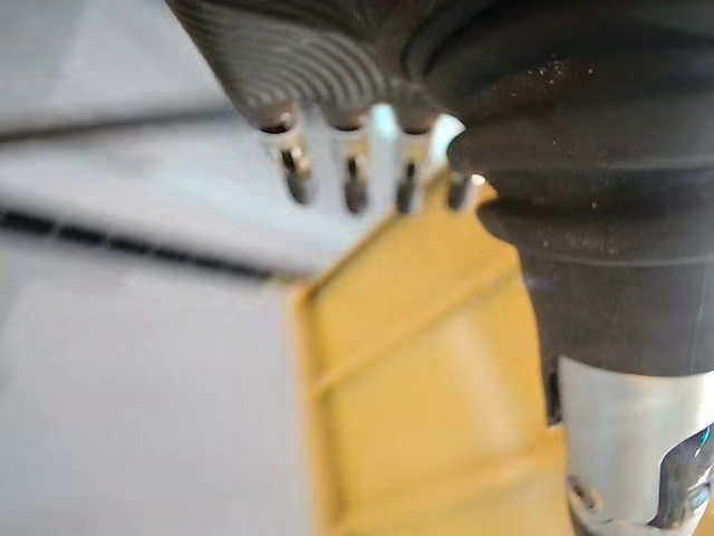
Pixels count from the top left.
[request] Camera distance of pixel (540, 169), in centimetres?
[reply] 6.2 centimetres.
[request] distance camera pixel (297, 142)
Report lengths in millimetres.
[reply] 139 millimetres.
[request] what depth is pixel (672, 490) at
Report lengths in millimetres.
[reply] 78 millimetres.
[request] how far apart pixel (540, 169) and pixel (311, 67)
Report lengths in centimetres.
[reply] 6.3 centimetres.
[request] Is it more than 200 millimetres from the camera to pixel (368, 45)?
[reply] No.
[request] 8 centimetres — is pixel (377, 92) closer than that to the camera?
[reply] No.
